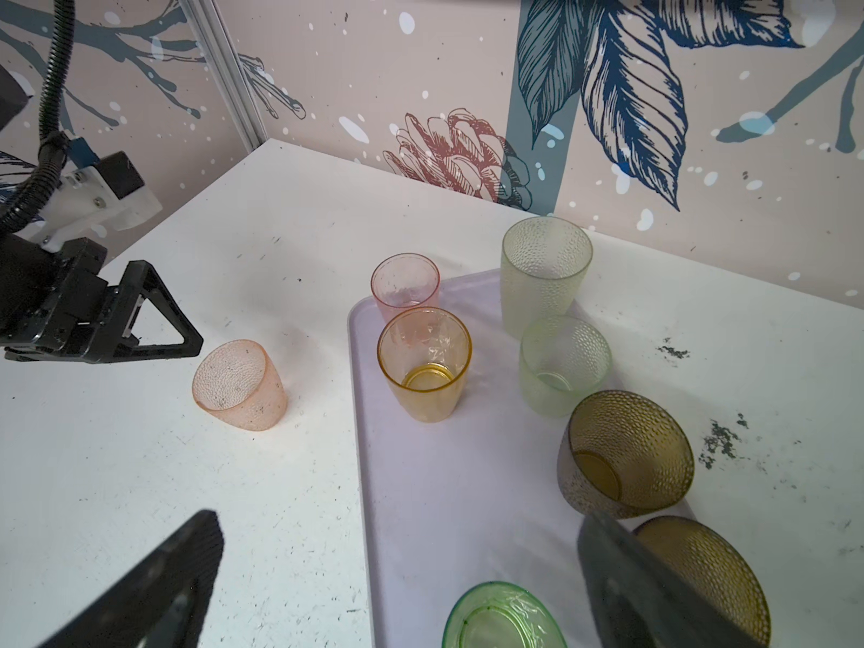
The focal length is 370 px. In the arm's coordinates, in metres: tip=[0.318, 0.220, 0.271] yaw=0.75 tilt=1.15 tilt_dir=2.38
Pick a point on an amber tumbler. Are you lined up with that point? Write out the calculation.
Amber tumbler: at (623, 457)
Spot straight below the gripper: (439, 595)
Error right in the image: about 0.165 m
Error up in the image: about 0.086 m
Image right, in the arm's axes = (cos(yaw), sin(yaw)) = (cos(0.75), sin(0.75)) = (0.732, 0.682)
Image up, in the arm's axes = (-sin(yaw), cos(yaw)) = (-0.682, 0.732)
Move = error right * image right + error up * image up = 0.165 * (0.732, 0.682) + 0.086 * (-0.682, 0.732) = (0.062, 0.175) m
Target = tip + move = (0.318, 0.220) + (0.062, 0.175) = (0.380, 0.395) m
Distance to move = sqrt(0.062^2 + 0.175^2) = 0.186 m
Lined up (within 0.02 m)? 0.186 >= 0.02, so no
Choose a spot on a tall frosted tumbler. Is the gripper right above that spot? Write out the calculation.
Tall frosted tumbler: at (537, 284)
Spot straight below the gripper: (439, 595)
Error right in the image: about 0.106 m
Error up in the image: about 0.202 m
Image right, in the arm's axes = (cos(yaw), sin(yaw)) = (cos(0.75), sin(0.75)) = (0.732, 0.682)
Image up, in the arm's axes = (-sin(yaw), cos(yaw)) = (-0.682, 0.732)
Move = error right * image right + error up * image up = 0.106 * (0.732, 0.682) + 0.202 * (-0.682, 0.732) = (-0.060, 0.220) m
Target = tip + move = (0.318, 0.220) + (-0.060, 0.220) = (0.258, 0.440) m
Distance to move = sqrt((-0.060)^2 + 0.220^2) = 0.228 m
Lined up (within 0.02 m)? 0.228 >= 0.02, so no
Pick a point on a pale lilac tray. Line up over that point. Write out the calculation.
Pale lilac tray: at (468, 516)
Spot straight below the gripper: (439, 595)
Error right in the image: about 0.030 m
Error up in the image: about 0.054 m
Image right, in the arm's axes = (cos(yaw), sin(yaw)) = (cos(0.75), sin(0.75)) = (0.732, 0.682)
Image up, in the arm's axes = (-sin(yaw), cos(yaw)) = (-0.682, 0.732)
Move = error right * image right + error up * image up = 0.030 * (0.732, 0.682) + 0.054 * (-0.682, 0.732) = (-0.015, 0.060) m
Target = tip + move = (0.318, 0.220) + (-0.015, 0.060) = (0.303, 0.280) m
Distance to move = sqrt((-0.015)^2 + 0.060^2) = 0.062 m
Lined up before the move (within 0.02 m)? 0.062 >= 0.02, so no
